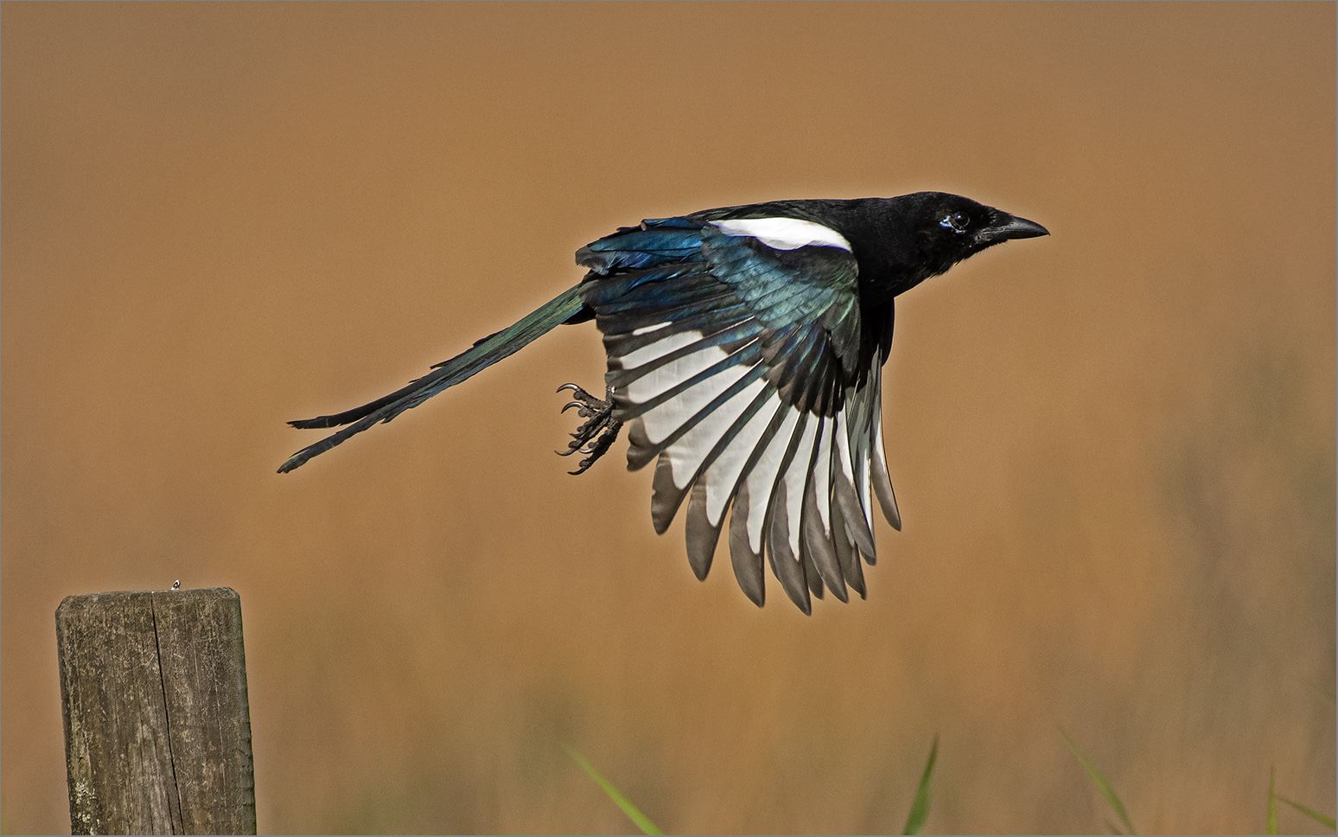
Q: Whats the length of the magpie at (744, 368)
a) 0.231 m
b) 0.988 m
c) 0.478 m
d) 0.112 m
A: c
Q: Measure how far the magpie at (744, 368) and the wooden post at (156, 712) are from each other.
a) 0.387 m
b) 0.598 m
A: a
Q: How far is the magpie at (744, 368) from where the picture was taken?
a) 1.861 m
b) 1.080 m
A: b
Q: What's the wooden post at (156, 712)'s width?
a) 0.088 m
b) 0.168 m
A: a
